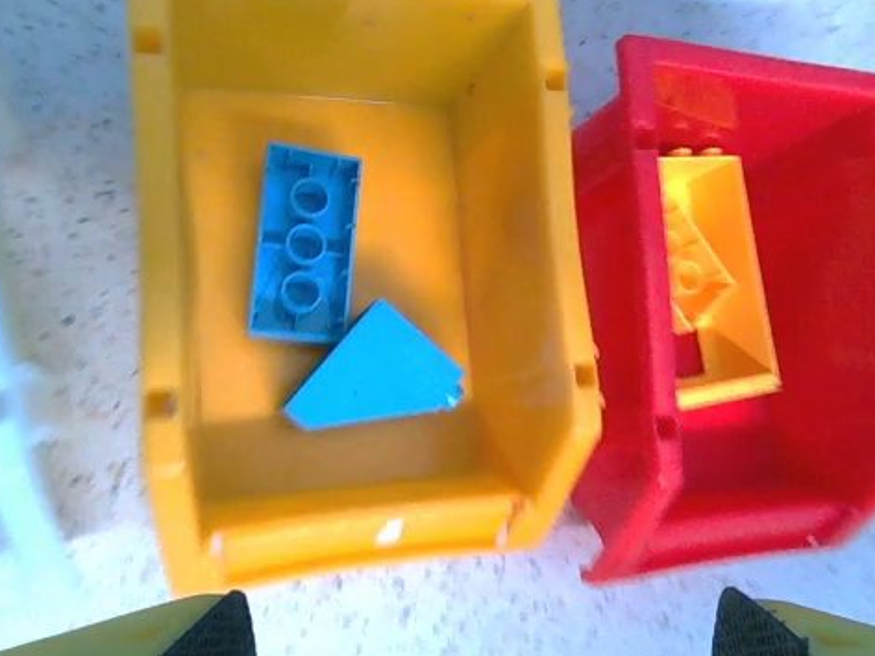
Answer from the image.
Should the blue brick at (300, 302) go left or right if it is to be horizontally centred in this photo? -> right
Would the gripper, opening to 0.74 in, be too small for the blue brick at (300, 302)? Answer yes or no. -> Yes
